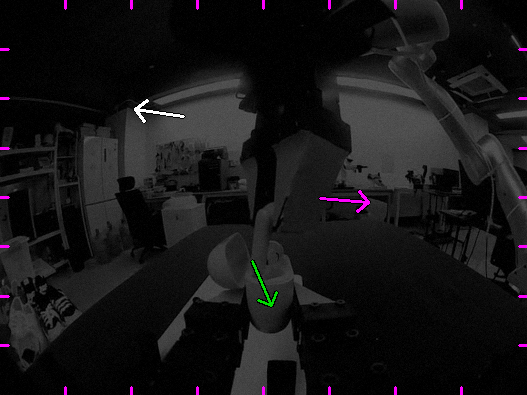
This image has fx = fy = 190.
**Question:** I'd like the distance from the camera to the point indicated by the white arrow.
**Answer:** 2.92m

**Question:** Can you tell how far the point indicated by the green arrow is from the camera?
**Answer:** 0.08m

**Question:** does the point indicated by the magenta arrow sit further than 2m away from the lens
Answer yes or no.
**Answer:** Yes

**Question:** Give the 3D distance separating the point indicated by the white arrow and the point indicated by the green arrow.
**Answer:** 4.27m

